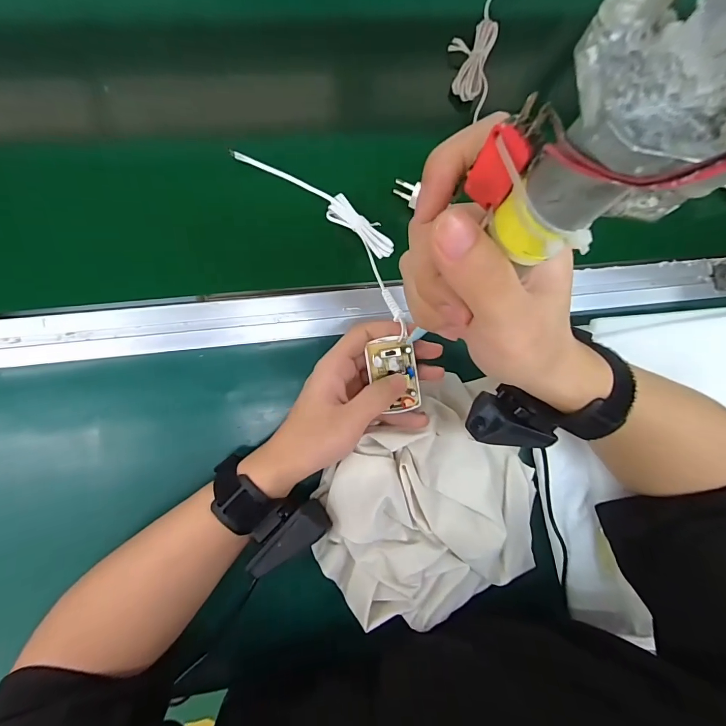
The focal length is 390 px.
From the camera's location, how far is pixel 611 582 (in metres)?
0.334

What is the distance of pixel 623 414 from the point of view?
22.8 cm

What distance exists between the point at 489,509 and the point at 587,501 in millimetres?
94

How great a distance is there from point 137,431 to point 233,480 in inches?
5.28

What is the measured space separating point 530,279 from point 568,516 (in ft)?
0.905

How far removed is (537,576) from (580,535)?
64 mm

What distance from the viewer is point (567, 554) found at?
0.345 metres

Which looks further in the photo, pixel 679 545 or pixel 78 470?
pixel 78 470

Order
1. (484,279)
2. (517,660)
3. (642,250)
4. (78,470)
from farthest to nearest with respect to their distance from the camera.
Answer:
(642,250), (78,470), (517,660), (484,279)

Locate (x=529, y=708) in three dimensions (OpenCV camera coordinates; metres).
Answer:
(0.122, 0.253, 0.286)

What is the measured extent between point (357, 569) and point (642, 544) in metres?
0.221

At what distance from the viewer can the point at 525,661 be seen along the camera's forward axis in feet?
0.985

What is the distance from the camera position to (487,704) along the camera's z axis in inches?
11.69

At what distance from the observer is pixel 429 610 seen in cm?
32.8

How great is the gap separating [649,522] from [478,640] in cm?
16.4

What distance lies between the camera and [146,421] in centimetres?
36.2

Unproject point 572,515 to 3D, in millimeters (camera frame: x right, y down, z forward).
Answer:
(186, 135, 345)

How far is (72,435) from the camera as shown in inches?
12.85

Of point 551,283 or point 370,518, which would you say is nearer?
point 551,283

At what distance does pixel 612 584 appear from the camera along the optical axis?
334 millimetres

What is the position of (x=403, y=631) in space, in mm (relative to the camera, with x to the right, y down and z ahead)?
(35, 229, 332)

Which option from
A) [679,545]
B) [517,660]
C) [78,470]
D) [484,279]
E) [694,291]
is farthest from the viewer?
[694,291]
